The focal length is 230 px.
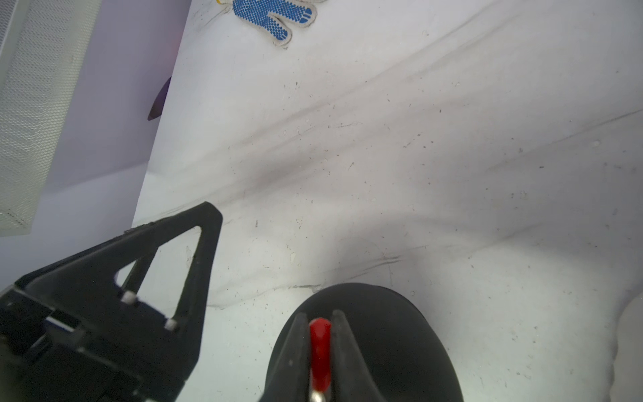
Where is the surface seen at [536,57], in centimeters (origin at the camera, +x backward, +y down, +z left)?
(-18.5, -10.7, -18.1)

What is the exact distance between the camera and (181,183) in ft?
1.209

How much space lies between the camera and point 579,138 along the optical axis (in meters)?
0.166

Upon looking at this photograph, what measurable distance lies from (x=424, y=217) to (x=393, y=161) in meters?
0.058

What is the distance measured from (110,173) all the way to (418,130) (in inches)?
20.59

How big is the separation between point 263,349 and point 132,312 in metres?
0.199

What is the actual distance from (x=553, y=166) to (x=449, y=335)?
145 mm

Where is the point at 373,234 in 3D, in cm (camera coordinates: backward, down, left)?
(-22.0, 3.4, -5.5)

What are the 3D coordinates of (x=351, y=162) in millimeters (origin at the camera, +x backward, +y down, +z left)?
(-242, -35, -37)

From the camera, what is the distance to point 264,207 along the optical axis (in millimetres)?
284

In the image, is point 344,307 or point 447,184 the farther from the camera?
point 447,184

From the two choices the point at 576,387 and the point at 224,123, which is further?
the point at 224,123

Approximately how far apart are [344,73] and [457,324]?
25.8 cm

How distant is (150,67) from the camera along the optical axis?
0.444 metres

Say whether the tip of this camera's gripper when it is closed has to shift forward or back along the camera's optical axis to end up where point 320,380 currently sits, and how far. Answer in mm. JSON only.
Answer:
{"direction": "back", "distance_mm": 18}

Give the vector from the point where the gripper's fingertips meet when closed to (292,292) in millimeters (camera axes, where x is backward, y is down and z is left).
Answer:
(-153, 47, 27)

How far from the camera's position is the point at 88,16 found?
0.265 m

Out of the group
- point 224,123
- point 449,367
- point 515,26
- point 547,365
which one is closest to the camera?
point 449,367

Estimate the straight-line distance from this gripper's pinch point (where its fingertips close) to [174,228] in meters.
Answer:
0.086

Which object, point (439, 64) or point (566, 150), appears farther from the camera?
point (439, 64)

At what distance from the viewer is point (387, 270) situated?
0.209 meters

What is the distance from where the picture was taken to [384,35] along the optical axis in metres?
0.248

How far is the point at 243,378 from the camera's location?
258 mm

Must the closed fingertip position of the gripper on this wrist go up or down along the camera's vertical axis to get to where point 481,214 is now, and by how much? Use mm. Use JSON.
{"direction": "up", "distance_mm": 37}

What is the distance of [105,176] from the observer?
41.4cm

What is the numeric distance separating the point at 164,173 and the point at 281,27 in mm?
294

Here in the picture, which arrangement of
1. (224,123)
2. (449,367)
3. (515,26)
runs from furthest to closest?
(224,123), (515,26), (449,367)
